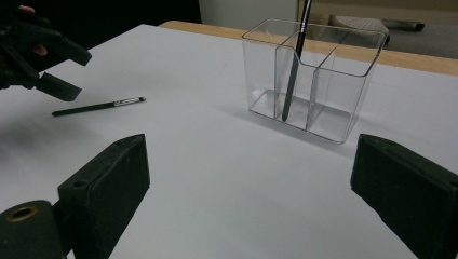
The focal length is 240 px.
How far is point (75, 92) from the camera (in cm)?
28.3
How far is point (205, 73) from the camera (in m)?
0.405
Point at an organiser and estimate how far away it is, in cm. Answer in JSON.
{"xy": [340, 51], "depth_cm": 25.3}
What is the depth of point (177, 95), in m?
0.366
